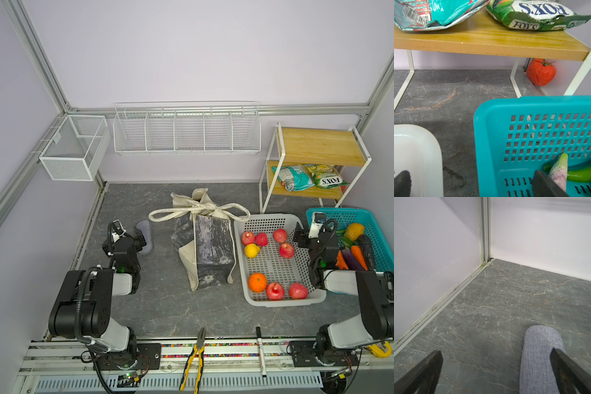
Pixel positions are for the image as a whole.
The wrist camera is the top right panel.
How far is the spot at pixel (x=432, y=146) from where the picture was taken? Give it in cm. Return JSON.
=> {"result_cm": 11.8}
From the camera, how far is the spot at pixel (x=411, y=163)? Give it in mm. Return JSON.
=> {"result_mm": 130}
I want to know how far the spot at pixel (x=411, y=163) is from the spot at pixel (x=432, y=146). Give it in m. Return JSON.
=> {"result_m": 0.036}
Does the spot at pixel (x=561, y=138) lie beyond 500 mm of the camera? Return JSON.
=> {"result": false}
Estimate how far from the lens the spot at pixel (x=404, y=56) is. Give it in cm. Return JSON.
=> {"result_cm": 39.0}
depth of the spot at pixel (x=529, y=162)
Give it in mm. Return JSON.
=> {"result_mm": 227}
